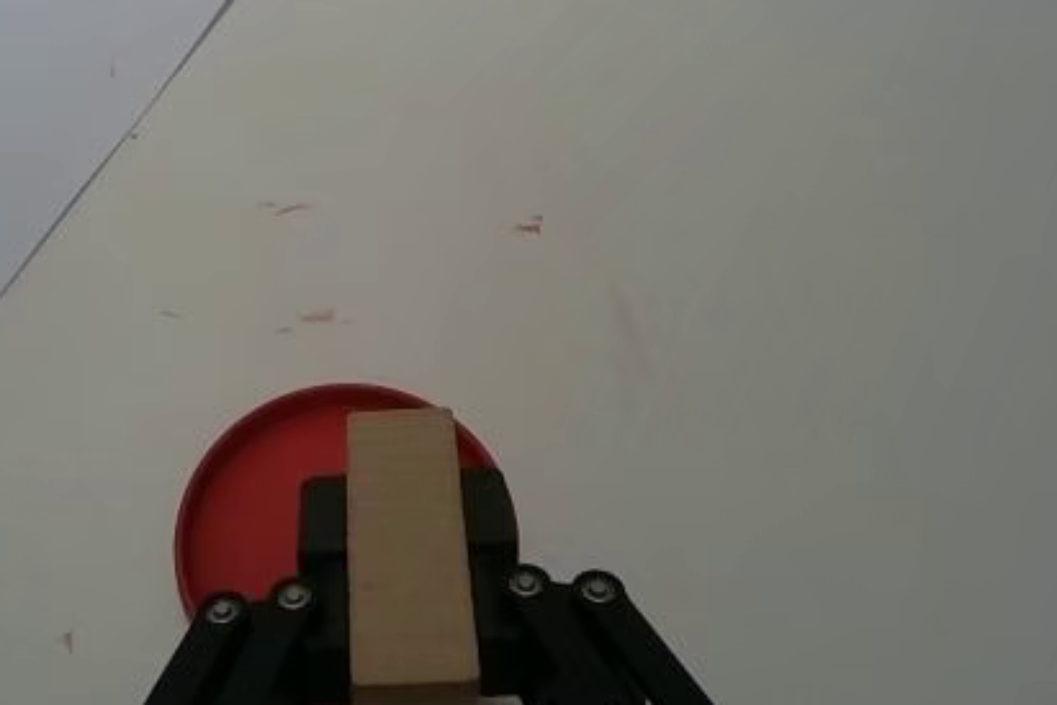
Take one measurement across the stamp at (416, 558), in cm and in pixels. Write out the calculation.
Actual size ~ 1.7 cm
Edges: (349, 564), (467, 554)
Size in pixels = sqrt((467 - 349)**2 + (564 - 554)**2) = 118 px
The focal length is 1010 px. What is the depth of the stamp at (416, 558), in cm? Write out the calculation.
Distance = focal length * actual size / size in pixels = 1010 * 1.7 / 118 = 14.6 cm
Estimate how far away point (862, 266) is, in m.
0.25
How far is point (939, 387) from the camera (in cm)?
22.8
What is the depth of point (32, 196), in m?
0.25
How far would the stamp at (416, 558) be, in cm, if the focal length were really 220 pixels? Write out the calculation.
Distance = focal length * actual size / size in pixels = 220 * 1.7 / 118 = 3.2 cm
